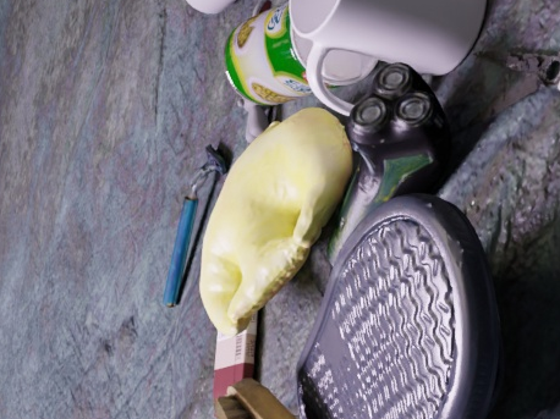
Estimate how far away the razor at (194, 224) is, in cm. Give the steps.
Opposite edges: (221, 144), (163, 304)
Physical size across the view ~ 14.4 cm
Apparent size = sqrt((221 - 163)**2 + (304 - 144)**2) = 170 px
Focal length ~ 1120 px
Distance = focal length * physical size / apparent size = 1120 * 14.4 / 170 = 94.9 cm
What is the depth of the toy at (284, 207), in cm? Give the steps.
Opposite edges: (327, 110), (207, 316)
Physical size across the view ~ 16.0 cm
Apparent size = sqrt((327 - 207)**2 + (316 - 110)**2) = 238 px
Distance = focal length * physical size / apparent size = 1120 * 16.0 / 238 = 75.3 cm
